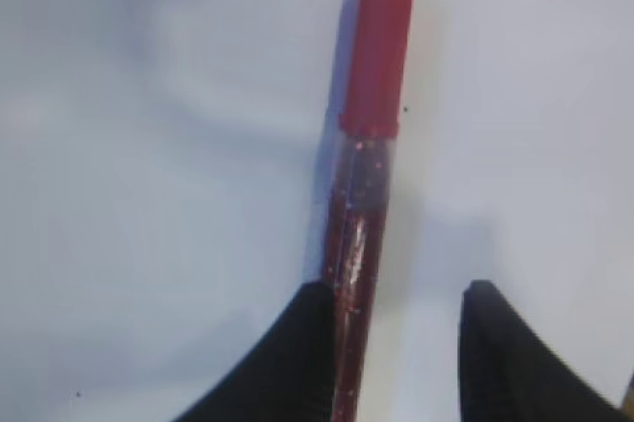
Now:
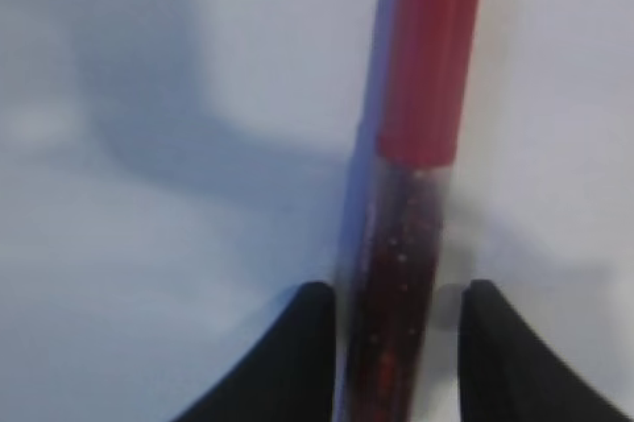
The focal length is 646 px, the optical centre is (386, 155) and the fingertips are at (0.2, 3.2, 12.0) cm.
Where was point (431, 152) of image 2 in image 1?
[380, 126]
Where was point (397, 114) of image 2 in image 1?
[354, 99]
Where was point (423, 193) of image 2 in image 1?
[375, 160]
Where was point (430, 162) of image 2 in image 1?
[379, 134]
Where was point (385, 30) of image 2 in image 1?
[345, 41]
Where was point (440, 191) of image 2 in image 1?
[386, 162]
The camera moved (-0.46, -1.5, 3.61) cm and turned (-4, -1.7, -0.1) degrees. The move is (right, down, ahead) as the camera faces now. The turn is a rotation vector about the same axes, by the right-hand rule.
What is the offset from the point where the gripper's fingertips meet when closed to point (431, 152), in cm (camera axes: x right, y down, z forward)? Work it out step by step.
In image 1: (380, 126)
Lens distortion: small
With the camera's turn undone = (380, 126) rotated by (4, 1.7, 0.1) degrees = (399, 81)
Disparity in y = 81 - 152 = -71 px
Pixels from centre = 81 - 155 = -74 px
Depth = (focal length × move down - pixels from centre × move ahead) / disparity = (646 × (-1.5) - (-74) × 3.61) / (-71) = (-969 - (-267.14)) / (-71) = -701.86 / (-71) = 9.9 cm
Right of the camera = (x - centre x) × depth / focal length = (431 - 386) × 9.9 / 646 = 0.7 cm
Down from the camera = (y - centre y) × depth / focal length = (152 - 155) × 9.9 / 646 = 0.0 cm
From the fingertips = (right, down, depth) - fingertips = (0.7, 0.0, 9.9) - (0.2, 3.2, 12.0) = (0.5, -3.2, -2.1) cm
Between the fingers? no
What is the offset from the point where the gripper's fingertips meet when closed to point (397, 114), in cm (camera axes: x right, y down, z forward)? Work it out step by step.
In image 1: (354, 99)
Lens distortion: small
With the camera's turn undone = (354, 99) rotated by (4, 1.7, 0.1) degrees = (373, 53)
Disparity in y = 53 - 114 = -61 px
Pixels from centre = 53 - 155 = -102 px
Depth = (focal length × move down - pixels from centre × move ahead) / disparity = (646 × (-1.5) - (-102) × 3.61) / (-61) = (-969 - (-368.22)) / (-61) = -600.78 / (-61) = 9.8 cm
Right of the camera = (x - centre x) × depth / focal length = (397 - 386) × 9.8 / 646 = 0.2 cm
Down from the camera = (y - centre y) × depth / focal length = (114 - 155) × 9.8 / 646 = -0.6 cm
From the fingertips = (right, down, depth) - fingertips = (0.2, -0.6, 9.8) - (0.2, 3.2, 12.0) = (0.0, -3.8, -2.2) cm
Between the fingers? no
